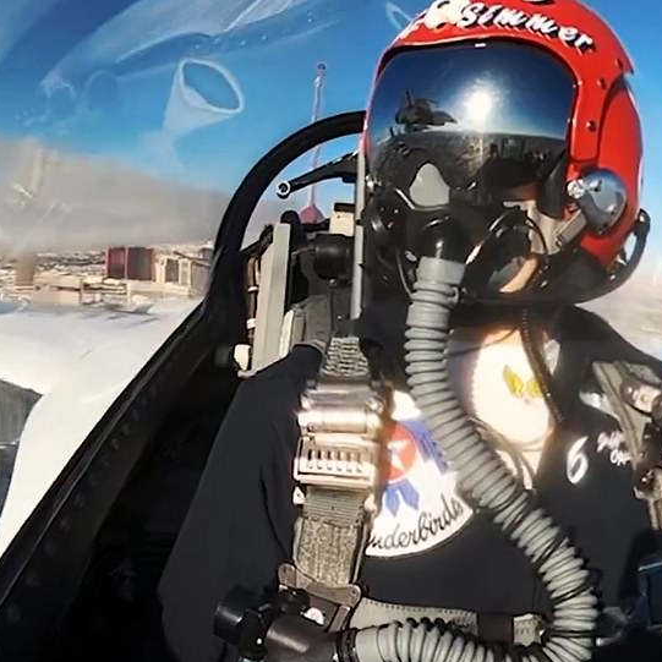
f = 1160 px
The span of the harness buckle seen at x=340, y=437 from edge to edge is 6.6 cm.
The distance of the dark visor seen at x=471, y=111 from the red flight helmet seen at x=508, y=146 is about 4.4 cm.
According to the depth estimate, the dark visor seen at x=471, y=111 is 103.0 cm from the camera.
